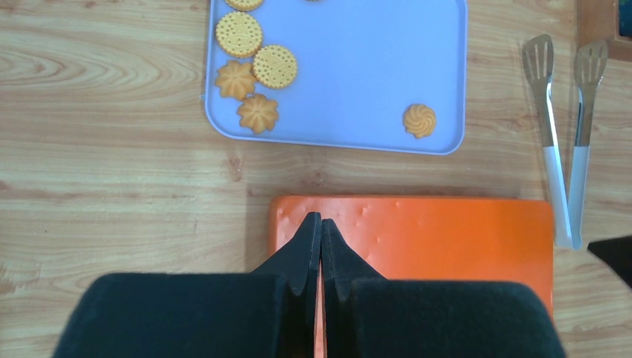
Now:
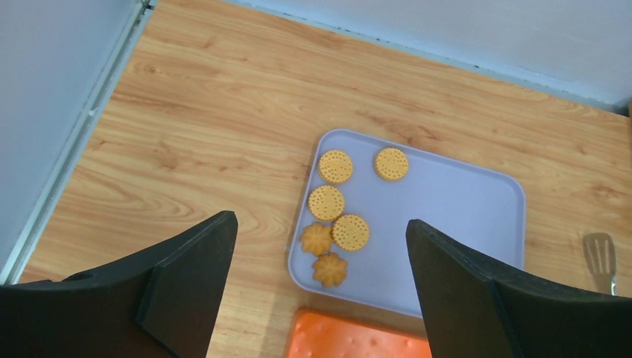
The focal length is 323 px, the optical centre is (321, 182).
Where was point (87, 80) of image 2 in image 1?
out of view
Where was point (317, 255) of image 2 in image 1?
[240, 99]
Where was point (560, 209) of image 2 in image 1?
[502, 19]
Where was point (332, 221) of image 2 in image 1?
[250, 57]
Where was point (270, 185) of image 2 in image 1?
[162, 21]
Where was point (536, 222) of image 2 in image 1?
[478, 35]
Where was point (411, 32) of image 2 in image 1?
out of view
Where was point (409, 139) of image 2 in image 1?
out of view
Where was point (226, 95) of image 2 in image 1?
out of view
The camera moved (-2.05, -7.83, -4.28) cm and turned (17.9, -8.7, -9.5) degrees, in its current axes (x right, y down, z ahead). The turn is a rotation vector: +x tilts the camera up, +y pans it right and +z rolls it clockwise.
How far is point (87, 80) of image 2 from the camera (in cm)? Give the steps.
In image 1: out of view, so can't triangulate
Estimated depth: about 44.8 cm
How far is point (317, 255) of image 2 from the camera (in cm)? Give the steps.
In image 1: (240, 99)
Lens distortion: small
Without the rotation = (240, 99) rotated by (-17.9, 8.7, 9.5) degrees = (298, 195)
Parallax in y = 195 - 255 = -60 px
Pixels from centre = 195 - 182 = 13 px
Depth = (focal length * move down - pixels from centre * move ahead) / parallax = (323 * (-7.83) - 13 * (-4.28)) / (-60) = (-2529.09 - (-55.64)) / (-60) = -2473.45 / (-60) = 41.2 cm
